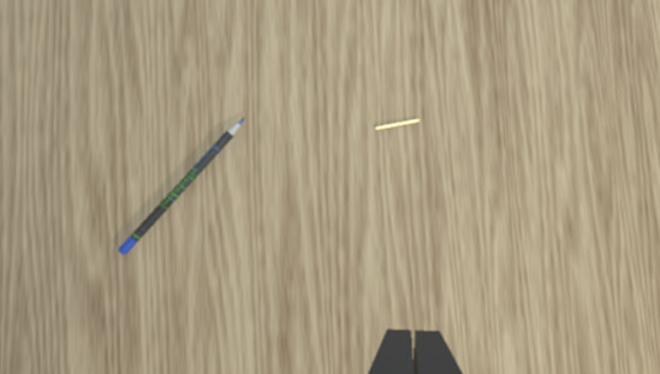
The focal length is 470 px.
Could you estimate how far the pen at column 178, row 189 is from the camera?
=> 380 millimetres.
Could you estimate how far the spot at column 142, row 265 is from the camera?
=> 381 millimetres.
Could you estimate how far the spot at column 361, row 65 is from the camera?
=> 393 millimetres.
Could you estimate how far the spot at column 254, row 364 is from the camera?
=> 369 millimetres.
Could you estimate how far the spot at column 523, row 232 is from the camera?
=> 372 millimetres.
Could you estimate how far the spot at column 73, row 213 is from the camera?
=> 388 millimetres.
